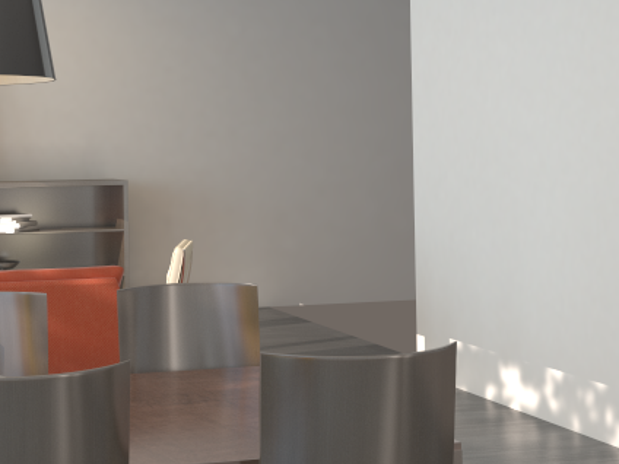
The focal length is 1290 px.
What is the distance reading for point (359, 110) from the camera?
465 inches

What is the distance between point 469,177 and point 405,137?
450cm

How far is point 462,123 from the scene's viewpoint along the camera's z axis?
24.8 feet

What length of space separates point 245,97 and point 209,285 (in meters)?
7.20

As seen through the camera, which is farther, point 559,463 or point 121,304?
point 559,463

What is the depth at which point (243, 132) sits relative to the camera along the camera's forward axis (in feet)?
37.4

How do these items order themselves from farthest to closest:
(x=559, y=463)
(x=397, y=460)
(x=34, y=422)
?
1. (x=559, y=463)
2. (x=397, y=460)
3. (x=34, y=422)

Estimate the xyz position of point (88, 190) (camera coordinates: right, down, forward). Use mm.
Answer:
(-1856, -344, 10781)

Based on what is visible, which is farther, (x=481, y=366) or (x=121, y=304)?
(x=481, y=366)

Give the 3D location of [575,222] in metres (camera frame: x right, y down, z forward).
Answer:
(1.29, -0.05, 6.52)

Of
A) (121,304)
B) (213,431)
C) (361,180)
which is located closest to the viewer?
(213,431)

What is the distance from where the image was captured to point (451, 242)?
7.74 metres

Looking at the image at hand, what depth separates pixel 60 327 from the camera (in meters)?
6.08

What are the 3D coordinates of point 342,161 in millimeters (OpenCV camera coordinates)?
(291, -641, 11760)

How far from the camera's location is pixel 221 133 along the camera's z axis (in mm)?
11339

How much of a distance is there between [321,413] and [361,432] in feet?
0.31

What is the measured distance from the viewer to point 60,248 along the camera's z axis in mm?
10730

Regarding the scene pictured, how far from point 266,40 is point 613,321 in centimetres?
585

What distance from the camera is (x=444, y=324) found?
788 cm

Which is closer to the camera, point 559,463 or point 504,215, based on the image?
point 559,463

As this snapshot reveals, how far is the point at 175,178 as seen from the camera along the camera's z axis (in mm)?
11212

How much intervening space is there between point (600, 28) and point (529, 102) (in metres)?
0.73

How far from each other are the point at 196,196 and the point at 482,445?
5.45 meters
